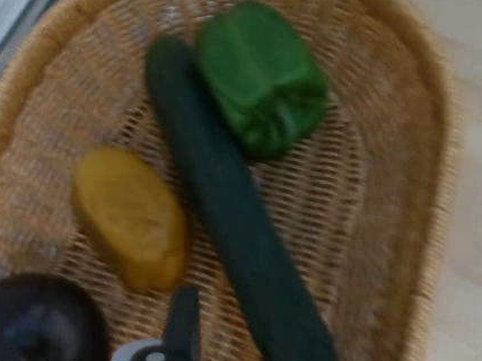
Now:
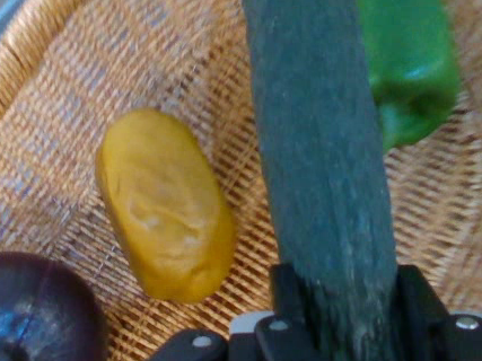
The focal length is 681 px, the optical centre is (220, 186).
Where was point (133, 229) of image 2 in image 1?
[111, 233]
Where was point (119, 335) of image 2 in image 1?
[116, 331]
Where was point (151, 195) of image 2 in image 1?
[120, 204]
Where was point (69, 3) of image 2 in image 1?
[27, 86]
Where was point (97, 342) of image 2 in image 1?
[100, 326]
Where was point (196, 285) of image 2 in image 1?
[168, 266]
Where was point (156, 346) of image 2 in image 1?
[147, 334]
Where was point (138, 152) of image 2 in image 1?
[103, 177]
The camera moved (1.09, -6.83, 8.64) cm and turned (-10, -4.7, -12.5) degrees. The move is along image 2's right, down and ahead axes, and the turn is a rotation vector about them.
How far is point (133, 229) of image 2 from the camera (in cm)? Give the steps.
Same point in image 1: (111, 233)
Lens distortion: small
Without the rotation = (111, 233) rotated by (10, 4.7, 12.5) degrees = (172, 96)
Parallax in y = 96 - 229 = -133 px
Pixels from centre = 96 - 186 = -90 px
Depth = (focal length * move down - pixels from centre * move ahead) / parallax = (681 * (-6.83) - (-90) * 8.64) / (-133) = (-4651.23 - (-777.6)) / (-133) = -3873.63 / (-133) = 29.1 cm
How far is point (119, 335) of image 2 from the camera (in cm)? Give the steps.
Same point in image 1: (116, 331)
Lens distortion: small
Without the rotation = (116, 331) rotated by (10, 4.7, 12.5) degrees = (158, 191)
Parallax in y = 191 - 335 = -144 px
Pixels from centre = 191 - 186 = 5 px
Depth = (focal length * move down - pixels from centre * move ahead) / parallax = (681 * (-6.83) - 5 * 8.64) / (-144) = (-4651.23 - 43.2) / (-144) = -4694.43 / (-144) = 32.6 cm
